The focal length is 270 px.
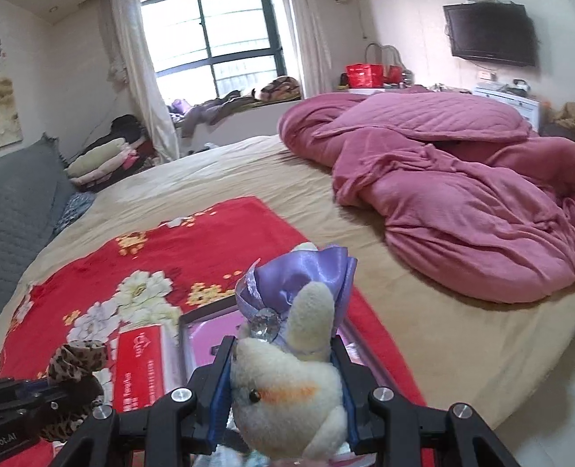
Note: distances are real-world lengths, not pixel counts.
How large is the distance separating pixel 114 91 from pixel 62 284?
251.3 centimetres

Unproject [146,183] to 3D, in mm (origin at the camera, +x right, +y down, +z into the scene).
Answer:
(-791, -309, 1380)

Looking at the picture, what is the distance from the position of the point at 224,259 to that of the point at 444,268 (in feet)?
1.38

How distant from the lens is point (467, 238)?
14.30 inches

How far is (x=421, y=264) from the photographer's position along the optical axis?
410 millimetres

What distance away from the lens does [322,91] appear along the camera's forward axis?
2843 mm

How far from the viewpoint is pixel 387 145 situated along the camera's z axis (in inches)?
26.20

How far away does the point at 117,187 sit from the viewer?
148.2 cm

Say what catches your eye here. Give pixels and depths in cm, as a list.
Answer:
- crumpled pink quilt [485,193]: 38.8 cm
- plush rabbit [286,400]: 7.4 cm
- wide bed [441,317]: 34.3 cm

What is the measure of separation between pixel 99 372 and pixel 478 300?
25.07 inches

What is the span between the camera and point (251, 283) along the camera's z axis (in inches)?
4.99

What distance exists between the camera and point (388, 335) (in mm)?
320

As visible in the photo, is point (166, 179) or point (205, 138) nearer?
point (166, 179)

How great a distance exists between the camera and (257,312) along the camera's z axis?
0.372 ft

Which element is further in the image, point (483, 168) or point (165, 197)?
point (165, 197)

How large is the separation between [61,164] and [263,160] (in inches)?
59.97

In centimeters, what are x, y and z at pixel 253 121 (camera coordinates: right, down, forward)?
(-37.1, -126.8, 287.1)

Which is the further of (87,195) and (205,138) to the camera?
(205,138)
